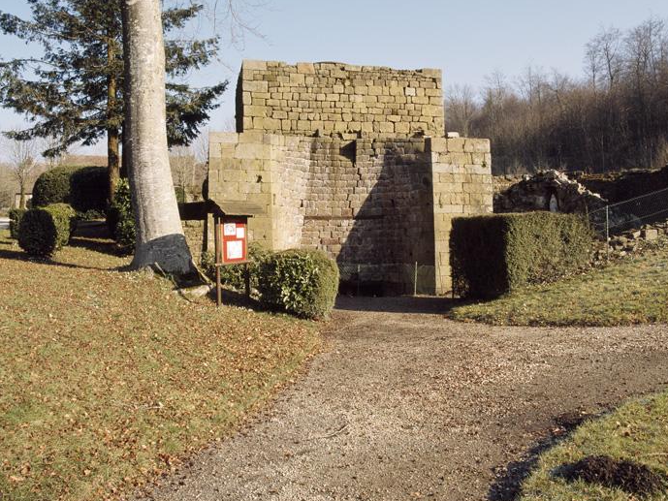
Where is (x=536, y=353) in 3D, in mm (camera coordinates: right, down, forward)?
(2854, 1447, 8260)

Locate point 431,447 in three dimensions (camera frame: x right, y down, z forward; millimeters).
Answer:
(866, 1739, 5207)

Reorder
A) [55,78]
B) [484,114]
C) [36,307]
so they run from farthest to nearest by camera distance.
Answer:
1. [484,114]
2. [55,78]
3. [36,307]

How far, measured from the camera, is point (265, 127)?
16.6 m

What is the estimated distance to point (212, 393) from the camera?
652 centimetres

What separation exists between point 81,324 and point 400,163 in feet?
35.2

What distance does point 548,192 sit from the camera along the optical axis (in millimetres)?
22193

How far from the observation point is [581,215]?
44.5 ft

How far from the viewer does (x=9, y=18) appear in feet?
62.6

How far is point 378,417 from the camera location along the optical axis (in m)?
6.07

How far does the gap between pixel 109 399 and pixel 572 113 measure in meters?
52.6

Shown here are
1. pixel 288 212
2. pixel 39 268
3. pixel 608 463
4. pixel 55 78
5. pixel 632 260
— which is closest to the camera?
pixel 608 463

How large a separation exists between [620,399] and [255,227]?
10.4 m

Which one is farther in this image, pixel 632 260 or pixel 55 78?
pixel 55 78

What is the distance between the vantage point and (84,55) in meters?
20.5

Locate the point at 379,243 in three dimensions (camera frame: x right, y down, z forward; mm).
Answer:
(1293, -191, 16779)

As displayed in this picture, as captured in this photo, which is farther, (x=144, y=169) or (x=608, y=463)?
(x=144, y=169)

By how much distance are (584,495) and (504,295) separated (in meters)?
8.66

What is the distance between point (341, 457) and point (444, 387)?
227 cm

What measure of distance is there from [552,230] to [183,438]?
31.8 feet

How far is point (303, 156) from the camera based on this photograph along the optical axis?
16.2m

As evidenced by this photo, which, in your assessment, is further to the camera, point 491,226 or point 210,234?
point 210,234

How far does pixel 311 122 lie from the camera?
1675 cm
